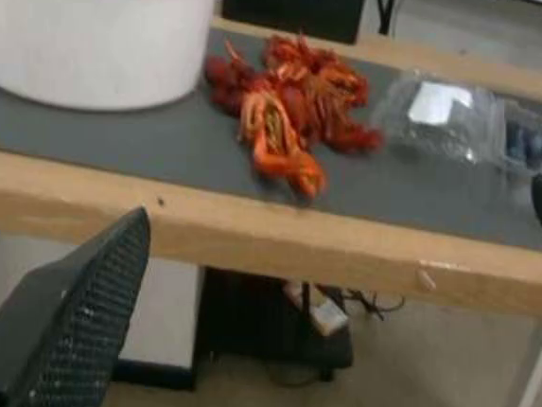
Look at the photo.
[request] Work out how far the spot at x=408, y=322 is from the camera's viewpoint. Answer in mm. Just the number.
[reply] 1523
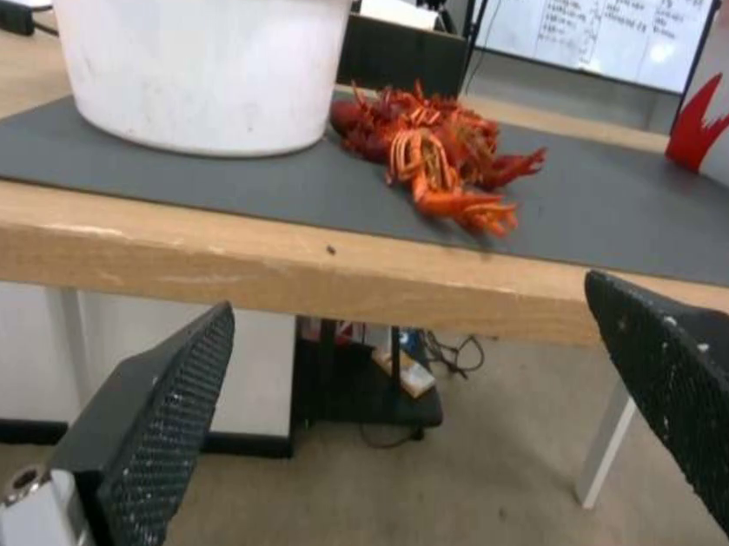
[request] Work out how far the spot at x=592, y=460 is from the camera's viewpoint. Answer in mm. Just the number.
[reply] 1100
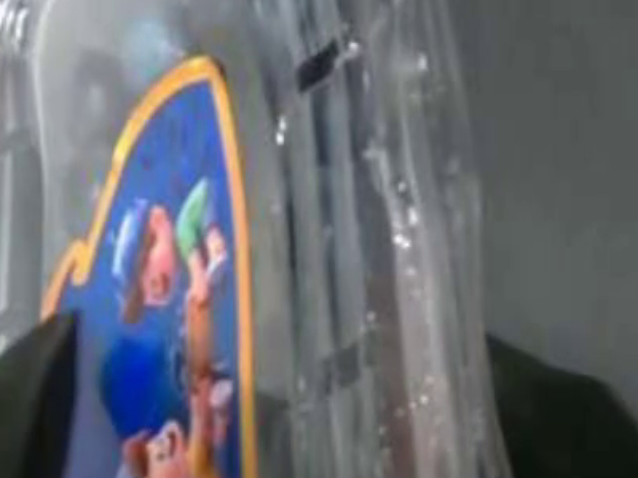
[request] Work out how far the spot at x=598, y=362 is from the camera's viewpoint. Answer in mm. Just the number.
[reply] 120
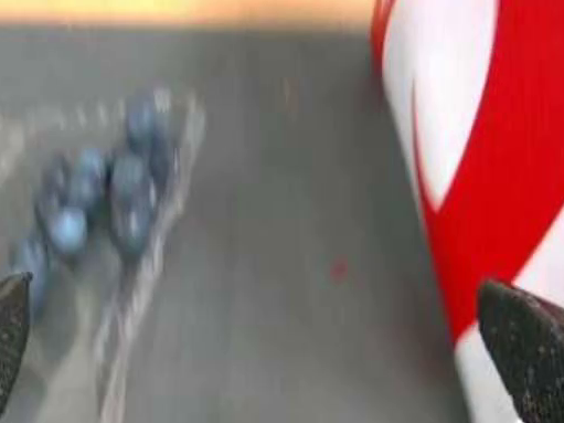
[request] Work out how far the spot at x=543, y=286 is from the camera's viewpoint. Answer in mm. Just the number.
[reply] 170
